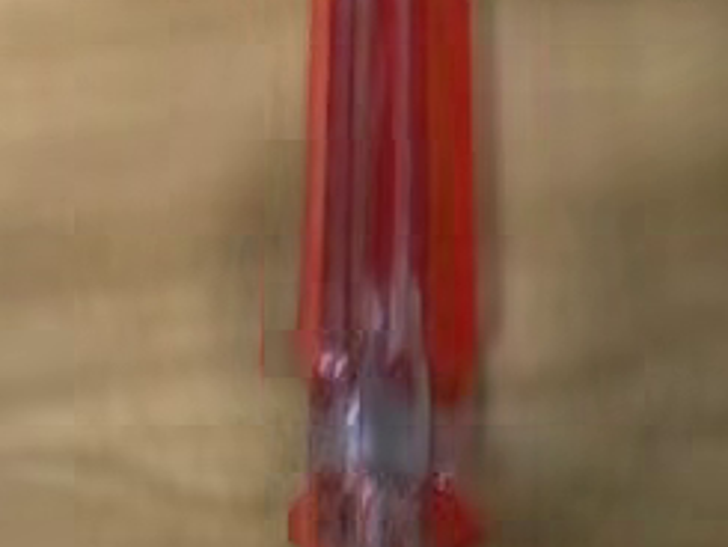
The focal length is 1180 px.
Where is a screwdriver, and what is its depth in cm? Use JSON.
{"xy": [387, 292], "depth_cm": 14.4}
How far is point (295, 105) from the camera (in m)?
0.169
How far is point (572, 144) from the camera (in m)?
0.159
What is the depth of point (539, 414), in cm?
14.5
